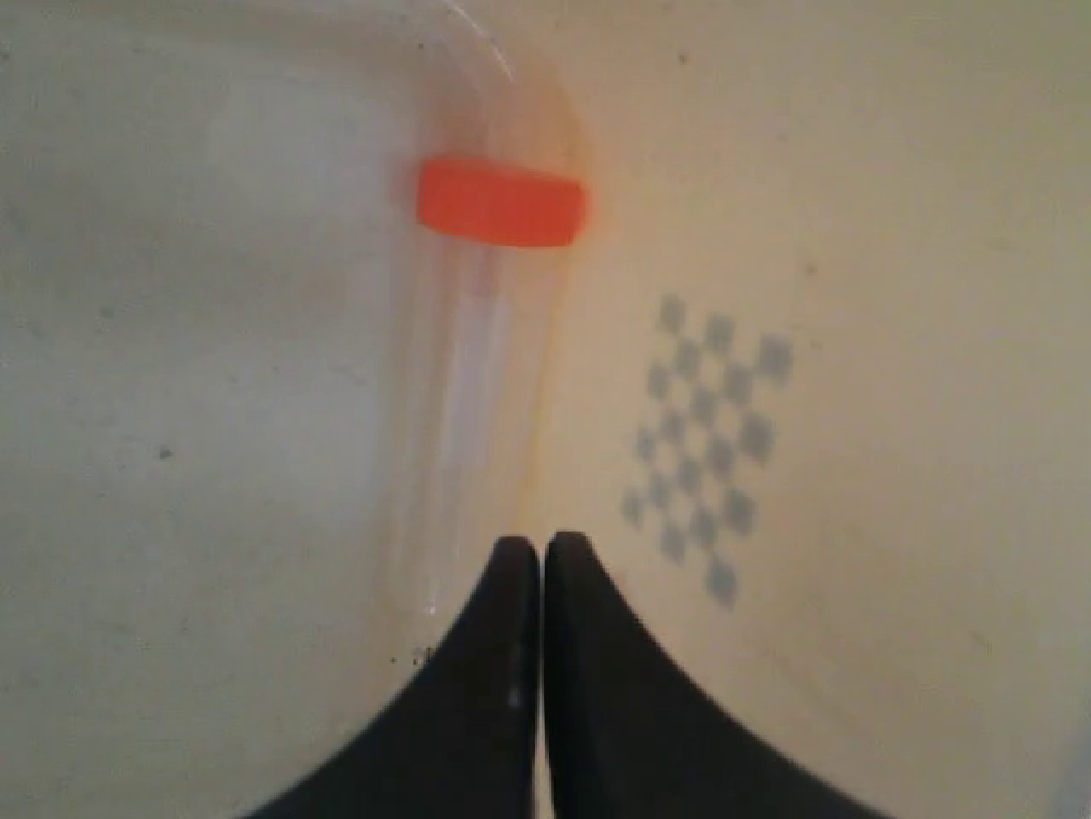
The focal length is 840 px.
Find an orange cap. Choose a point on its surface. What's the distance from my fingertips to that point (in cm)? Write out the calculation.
Where the fingertips would meet: at (540, 597), depth ~ 12.0 cm
Orange cap: at (502, 200), depth ~ 16.9 cm
Ahead = object depth - fingertip depth = 16.9 - 12.0 = 4.9 cm
Right of the fingertips ~ -0.8 cm
Down from the fingertips ~ -6.7 cm
Total distance = sqrt(ahead**2 + right**2 + down**2) = sqrt(4.9**2 + (-0.8)**2 + (-6.7)**2) = 8.3 cm
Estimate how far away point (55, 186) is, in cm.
15.7
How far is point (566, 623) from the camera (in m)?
0.091
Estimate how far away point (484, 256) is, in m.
0.189
